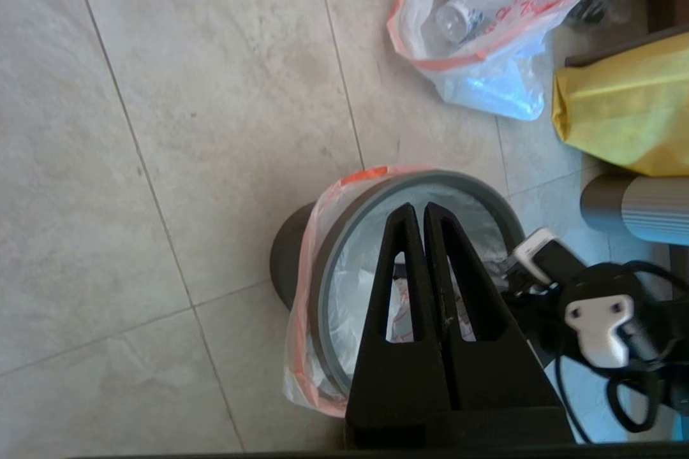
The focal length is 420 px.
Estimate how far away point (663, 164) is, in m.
0.783
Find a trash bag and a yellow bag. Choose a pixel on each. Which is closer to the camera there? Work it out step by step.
Trash bag: pixel (478, 69), depth: about 58.8 cm
Yellow bag: pixel (676, 109), depth: about 71.2 cm
Depths: 58.8 < 71.2
Closer: trash bag
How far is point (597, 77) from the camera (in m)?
0.775
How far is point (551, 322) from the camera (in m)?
0.270
